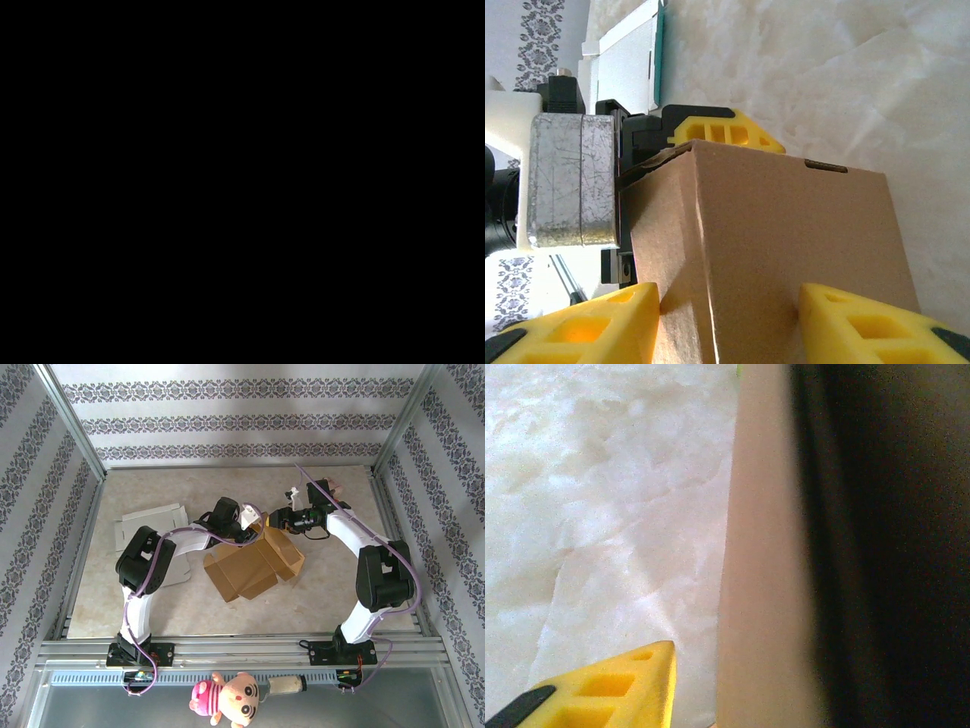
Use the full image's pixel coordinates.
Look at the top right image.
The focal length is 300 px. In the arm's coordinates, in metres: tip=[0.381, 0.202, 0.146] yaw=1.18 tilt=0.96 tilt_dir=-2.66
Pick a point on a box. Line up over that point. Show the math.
Box: pixel (788, 242)
Where the gripper would land: (729, 297)
Gap right in the picture ~ 0.009 m
Gap up in the picture ~ 0.016 m
Picture right, in the arm's axes = (cos(yaw), sin(yaw)) = (cos(1.18), sin(1.18)) = (0.381, 0.925)
Picture up, in the arm's axes = (-sin(yaw), cos(yaw)) = (-0.925, 0.381)
Move = gap right * picture right + gap up * picture up = 0.009 * (0.381, 0.925) + 0.016 * (-0.925, 0.381) = (-0.011, 0.014) m
New position = tip + move = (0.381, 0.202) + (-0.011, 0.014) = (0.370, 0.216) m
Distance to move = sqrt((-0.011)**2 + 0.014**2) = 0.018 m
Already lined up (within 0.02 m)? 0.018 < 0.02, so yes
